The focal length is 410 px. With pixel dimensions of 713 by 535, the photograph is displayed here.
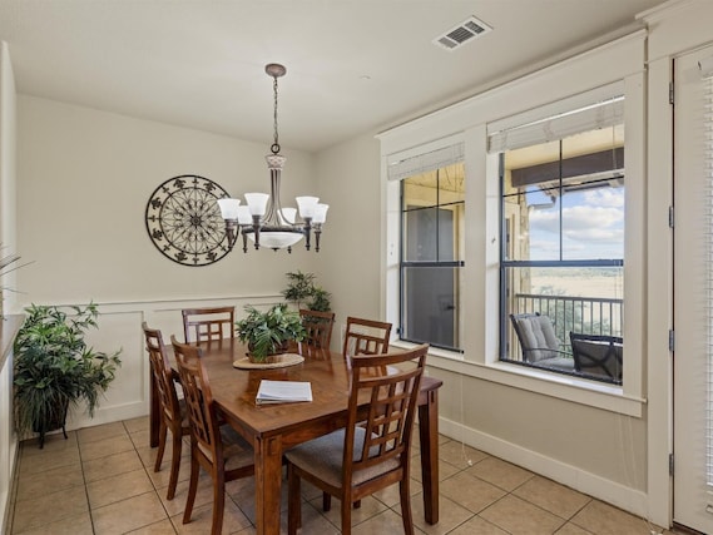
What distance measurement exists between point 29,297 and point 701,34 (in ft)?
15.8

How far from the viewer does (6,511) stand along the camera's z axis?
2233 millimetres

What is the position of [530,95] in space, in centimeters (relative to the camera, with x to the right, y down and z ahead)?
(119, -118, 282)

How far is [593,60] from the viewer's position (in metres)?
2.50

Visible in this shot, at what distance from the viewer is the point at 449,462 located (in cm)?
294

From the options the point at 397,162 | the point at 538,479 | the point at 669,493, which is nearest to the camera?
the point at 669,493

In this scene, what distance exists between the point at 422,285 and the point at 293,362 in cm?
169

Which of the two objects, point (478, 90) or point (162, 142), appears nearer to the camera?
point (478, 90)

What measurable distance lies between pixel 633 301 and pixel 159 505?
2.97m

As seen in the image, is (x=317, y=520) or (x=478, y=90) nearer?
(x=317, y=520)

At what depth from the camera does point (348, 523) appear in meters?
1.74

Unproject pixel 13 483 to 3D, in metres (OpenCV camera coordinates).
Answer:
(-2.18, 1.37, 2.57)

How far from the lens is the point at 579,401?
2552 mm

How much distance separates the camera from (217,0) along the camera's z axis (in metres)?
2.14

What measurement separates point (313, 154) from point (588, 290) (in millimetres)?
3389

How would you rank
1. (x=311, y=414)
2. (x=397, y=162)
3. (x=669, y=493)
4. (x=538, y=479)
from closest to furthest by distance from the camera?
(x=311, y=414)
(x=669, y=493)
(x=538, y=479)
(x=397, y=162)

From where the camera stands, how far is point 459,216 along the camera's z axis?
11.5 ft

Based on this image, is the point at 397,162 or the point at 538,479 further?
the point at 397,162

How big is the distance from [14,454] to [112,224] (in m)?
1.91

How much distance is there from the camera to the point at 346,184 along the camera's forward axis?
14.9ft

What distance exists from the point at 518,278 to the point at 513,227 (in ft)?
1.41

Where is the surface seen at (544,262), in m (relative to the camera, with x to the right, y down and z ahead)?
(1.33, -0.04, 2.92)

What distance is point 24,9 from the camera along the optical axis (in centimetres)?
222
